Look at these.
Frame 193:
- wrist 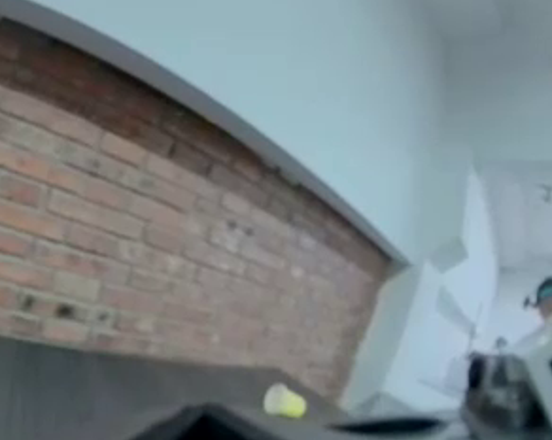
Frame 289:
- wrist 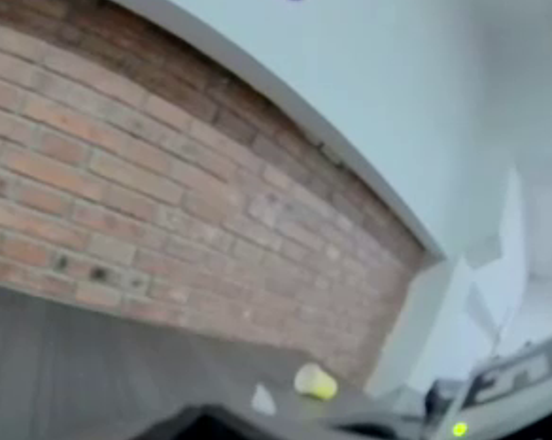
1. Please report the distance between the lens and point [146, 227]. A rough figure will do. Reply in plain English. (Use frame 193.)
I'd estimate 63 cm.
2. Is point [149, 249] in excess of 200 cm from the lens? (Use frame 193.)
No
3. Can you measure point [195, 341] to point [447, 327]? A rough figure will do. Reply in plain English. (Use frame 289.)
My estimate is 146 cm.
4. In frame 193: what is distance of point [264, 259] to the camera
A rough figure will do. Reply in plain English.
Its depth is about 91 cm.
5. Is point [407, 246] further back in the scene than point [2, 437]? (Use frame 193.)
Yes
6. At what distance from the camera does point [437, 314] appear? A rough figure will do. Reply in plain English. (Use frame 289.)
About 137 cm from the camera.
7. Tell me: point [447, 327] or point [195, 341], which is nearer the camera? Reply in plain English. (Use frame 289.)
Point [195, 341] is closer to the camera.
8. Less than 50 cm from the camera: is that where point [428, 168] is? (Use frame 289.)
No
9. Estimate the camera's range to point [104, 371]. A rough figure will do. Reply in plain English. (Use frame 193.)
It's roughly 47 cm from the lens.
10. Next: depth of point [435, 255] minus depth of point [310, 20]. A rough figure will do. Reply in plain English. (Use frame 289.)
Something like 81 cm.
